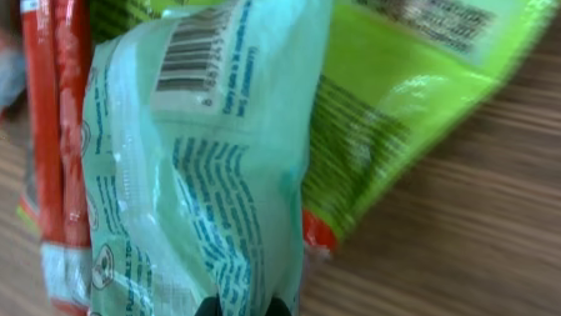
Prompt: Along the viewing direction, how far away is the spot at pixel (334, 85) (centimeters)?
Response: About 11.2 cm

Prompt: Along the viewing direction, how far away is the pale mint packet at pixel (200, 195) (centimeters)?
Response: About 7.9 cm

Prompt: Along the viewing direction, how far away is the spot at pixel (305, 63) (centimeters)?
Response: About 9.0 cm

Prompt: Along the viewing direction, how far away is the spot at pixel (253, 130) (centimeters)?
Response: About 8.4 cm

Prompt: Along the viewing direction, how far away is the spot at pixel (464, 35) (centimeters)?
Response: About 9.8 cm

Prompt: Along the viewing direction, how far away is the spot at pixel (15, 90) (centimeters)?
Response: About 15.8 cm

